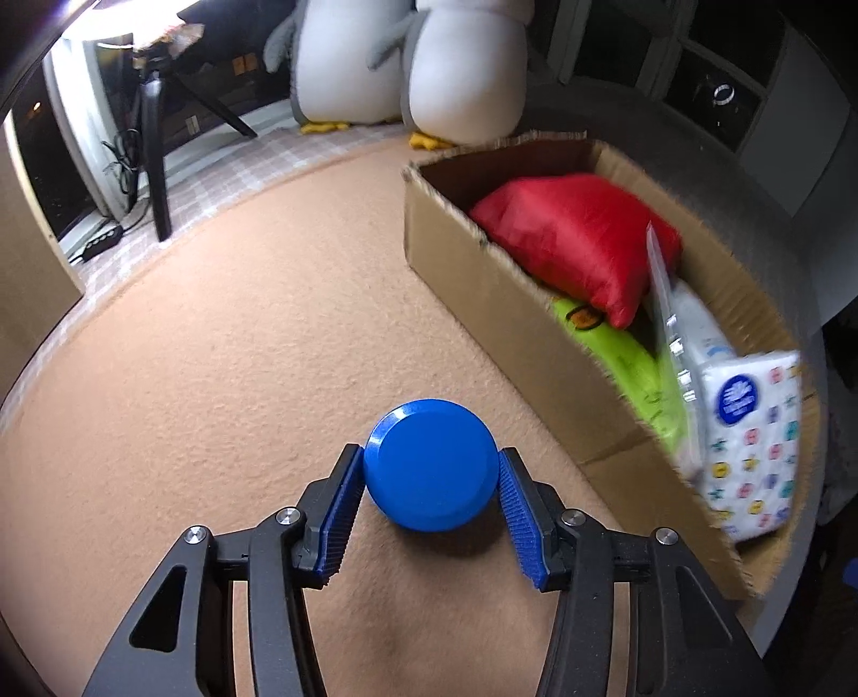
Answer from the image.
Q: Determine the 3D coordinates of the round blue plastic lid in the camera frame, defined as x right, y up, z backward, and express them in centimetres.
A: (0.0, -3.3, -11.5)
